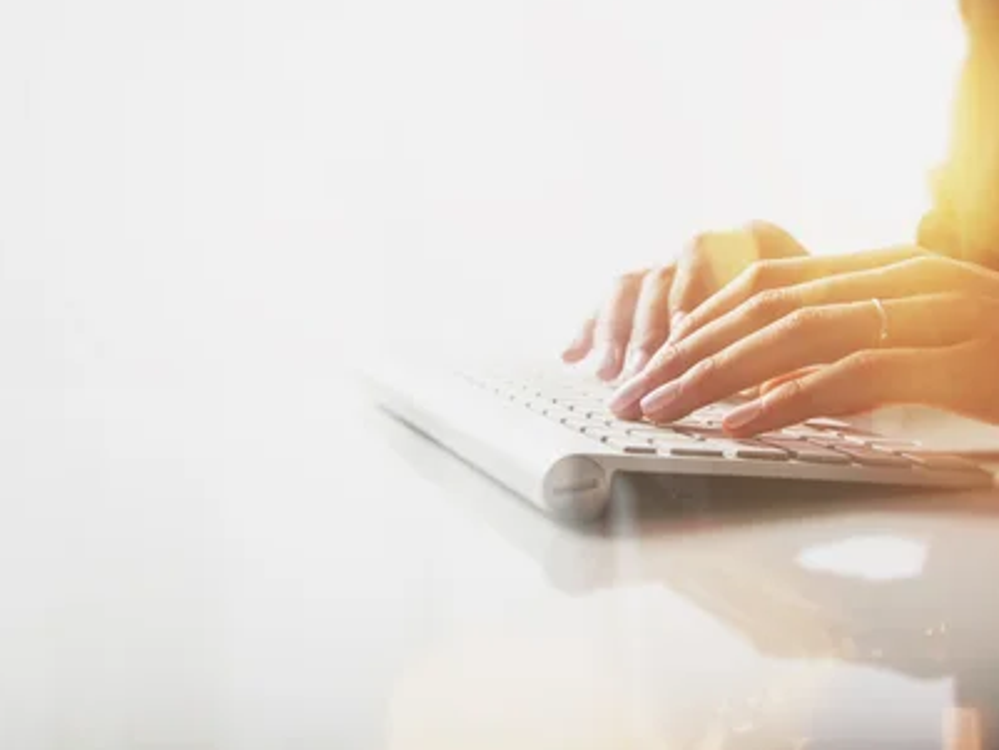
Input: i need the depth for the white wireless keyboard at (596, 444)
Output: 53.0 cm
